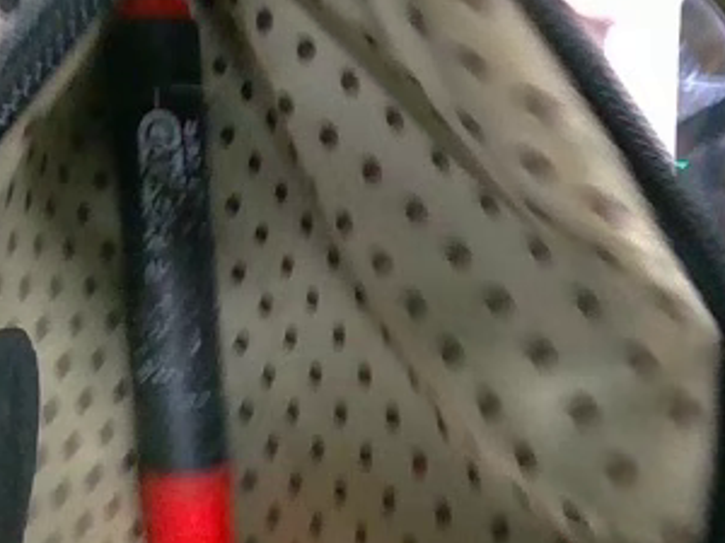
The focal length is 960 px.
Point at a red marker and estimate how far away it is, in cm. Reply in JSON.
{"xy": [170, 310], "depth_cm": 17.3}
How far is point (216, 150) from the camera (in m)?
0.175
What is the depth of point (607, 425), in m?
0.114
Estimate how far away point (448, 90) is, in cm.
11.5
